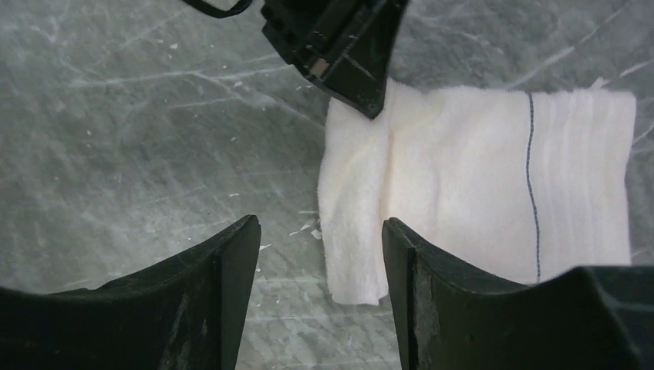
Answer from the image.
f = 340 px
Q: Along the approach vector, what's the offset from the TCP to the white towel located at (498, 180)?
A: The remaining forward travel before the fingers are even with the white towel located at (498, 180) is 8.9cm.
Q: Please say if the white towel located at (498, 180) is on the left or right of the tool.
A: To bring the tool in line with the white towel located at (498, 180), nudge it right.
